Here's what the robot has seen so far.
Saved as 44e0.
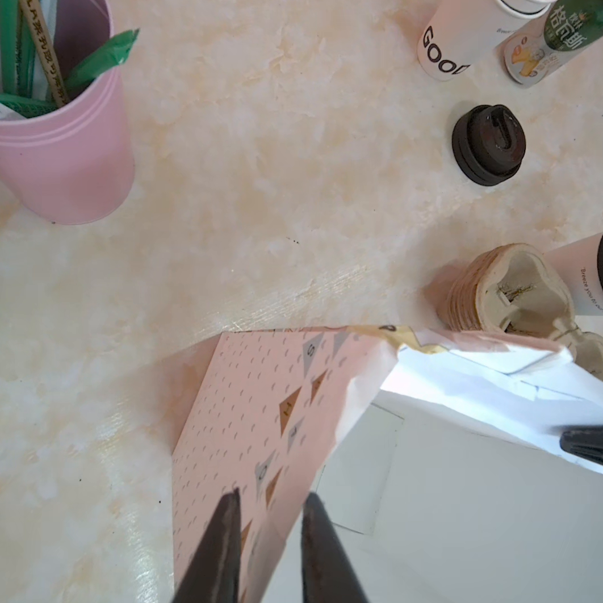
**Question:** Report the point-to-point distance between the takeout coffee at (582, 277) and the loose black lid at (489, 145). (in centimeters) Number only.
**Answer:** 16.6

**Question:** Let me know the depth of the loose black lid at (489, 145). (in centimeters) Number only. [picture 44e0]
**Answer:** 43.5

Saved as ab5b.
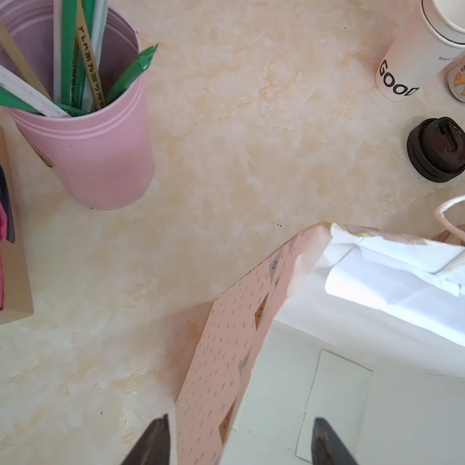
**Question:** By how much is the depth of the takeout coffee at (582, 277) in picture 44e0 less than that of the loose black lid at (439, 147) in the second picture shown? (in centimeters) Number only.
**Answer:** 6.7

